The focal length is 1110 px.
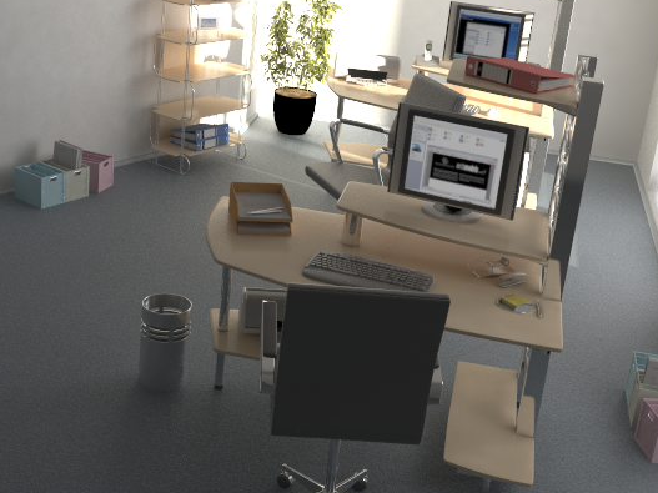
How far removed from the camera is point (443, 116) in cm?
430

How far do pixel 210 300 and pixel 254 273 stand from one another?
1496 mm

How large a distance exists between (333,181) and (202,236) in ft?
3.17

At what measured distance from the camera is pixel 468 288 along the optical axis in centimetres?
419

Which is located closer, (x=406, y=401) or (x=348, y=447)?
(x=406, y=401)

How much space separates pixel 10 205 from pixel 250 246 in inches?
105

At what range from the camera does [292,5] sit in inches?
319

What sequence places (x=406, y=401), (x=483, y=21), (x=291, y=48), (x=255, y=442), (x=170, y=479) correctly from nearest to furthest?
(x=406, y=401) < (x=170, y=479) < (x=255, y=442) < (x=483, y=21) < (x=291, y=48)

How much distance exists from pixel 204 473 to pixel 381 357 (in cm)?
109

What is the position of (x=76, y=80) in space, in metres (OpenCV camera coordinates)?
(-1.58, -1.04, 6.85)

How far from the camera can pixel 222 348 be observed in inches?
177

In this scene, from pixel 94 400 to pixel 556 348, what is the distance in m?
1.92

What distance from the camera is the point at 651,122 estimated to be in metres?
8.23

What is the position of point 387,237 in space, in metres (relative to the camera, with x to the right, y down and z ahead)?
(0.24, -0.04, 4.60)

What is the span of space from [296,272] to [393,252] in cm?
48

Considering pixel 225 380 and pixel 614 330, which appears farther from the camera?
pixel 614 330

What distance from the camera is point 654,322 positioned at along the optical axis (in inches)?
232

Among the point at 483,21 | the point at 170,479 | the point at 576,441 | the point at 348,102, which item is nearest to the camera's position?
the point at 170,479

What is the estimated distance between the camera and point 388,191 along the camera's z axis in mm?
4508

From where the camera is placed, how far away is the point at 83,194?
22.1 feet

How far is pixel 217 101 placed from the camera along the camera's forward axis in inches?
302

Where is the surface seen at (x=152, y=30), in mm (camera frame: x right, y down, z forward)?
(-1164, -1427, 7250)

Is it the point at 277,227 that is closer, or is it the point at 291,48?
the point at 277,227
